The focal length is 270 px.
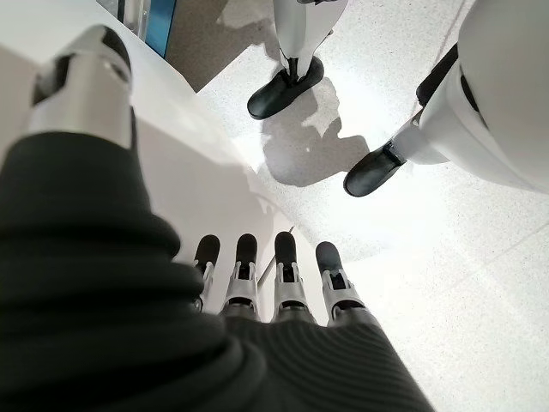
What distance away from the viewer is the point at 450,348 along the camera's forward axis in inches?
20.51

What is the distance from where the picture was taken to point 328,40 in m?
0.596

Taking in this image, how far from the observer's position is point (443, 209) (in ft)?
1.762

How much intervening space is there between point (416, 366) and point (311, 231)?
12.49 inches

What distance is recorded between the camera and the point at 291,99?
595 millimetres

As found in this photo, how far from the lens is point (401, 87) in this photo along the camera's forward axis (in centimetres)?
56.4

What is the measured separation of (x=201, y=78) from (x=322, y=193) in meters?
0.386

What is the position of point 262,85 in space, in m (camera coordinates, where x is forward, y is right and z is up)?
(0.612, 0.013, 0.240)

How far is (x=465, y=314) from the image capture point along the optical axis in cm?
51.9

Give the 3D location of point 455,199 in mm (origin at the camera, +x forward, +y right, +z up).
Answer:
(535, 386, -16)

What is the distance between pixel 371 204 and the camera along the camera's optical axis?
563 millimetres

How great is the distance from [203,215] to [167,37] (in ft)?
1.329

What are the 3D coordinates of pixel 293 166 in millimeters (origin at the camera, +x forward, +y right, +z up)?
(593, 82, 55)

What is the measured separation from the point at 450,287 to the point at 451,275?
0.080ft

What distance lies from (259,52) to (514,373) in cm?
80.2

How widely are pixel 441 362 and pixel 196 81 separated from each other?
767mm

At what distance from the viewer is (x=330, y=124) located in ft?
1.914

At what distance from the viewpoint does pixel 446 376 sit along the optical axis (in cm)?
52.0
